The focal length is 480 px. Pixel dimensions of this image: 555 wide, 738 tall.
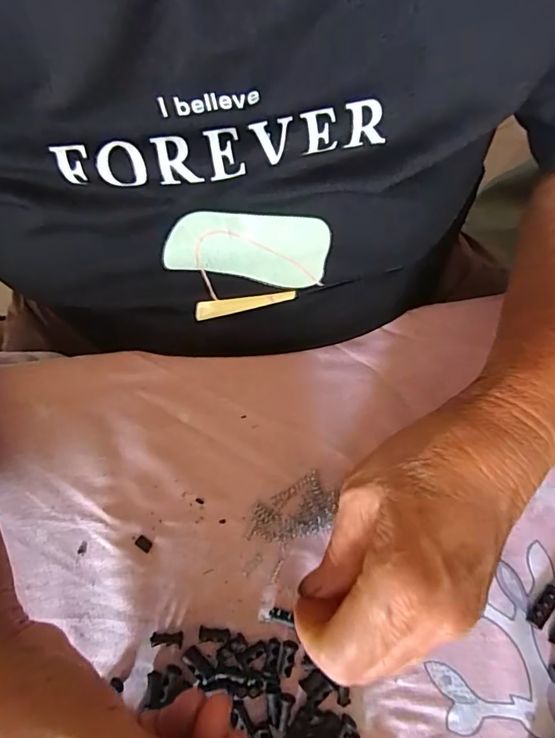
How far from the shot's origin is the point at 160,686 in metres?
0.245

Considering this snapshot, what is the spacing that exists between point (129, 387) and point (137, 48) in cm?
18.1

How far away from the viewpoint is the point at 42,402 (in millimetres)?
286

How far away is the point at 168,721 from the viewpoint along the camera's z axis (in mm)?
214

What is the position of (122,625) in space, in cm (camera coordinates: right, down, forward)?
(-8.3, 13.8, 25.4)

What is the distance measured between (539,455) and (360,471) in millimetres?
74

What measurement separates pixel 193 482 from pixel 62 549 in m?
0.080

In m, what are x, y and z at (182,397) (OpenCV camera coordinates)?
(-0.057, 0.017, 0.287)

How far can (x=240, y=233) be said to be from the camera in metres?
0.224

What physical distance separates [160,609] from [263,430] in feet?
0.371

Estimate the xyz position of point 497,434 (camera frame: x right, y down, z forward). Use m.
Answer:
(0.090, 0.027, 0.194)

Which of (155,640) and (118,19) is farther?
(155,640)

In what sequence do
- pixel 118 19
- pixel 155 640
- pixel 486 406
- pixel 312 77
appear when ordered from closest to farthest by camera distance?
pixel 118 19
pixel 312 77
pixel 486 406
pixel 155 640

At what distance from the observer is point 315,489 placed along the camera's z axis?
27.6 centimetres

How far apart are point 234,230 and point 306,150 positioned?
50 millimetres

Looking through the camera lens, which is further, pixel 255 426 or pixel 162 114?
pixel 255 426

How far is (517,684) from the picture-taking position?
0.833ft

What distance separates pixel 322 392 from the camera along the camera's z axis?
292 millimetres

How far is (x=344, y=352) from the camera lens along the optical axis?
11.80 inches

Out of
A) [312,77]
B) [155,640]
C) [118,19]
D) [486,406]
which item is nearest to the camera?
[118,19]

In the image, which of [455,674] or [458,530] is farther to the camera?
[455,674]

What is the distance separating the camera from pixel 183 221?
21.8 centimetres

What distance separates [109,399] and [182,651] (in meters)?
0.146
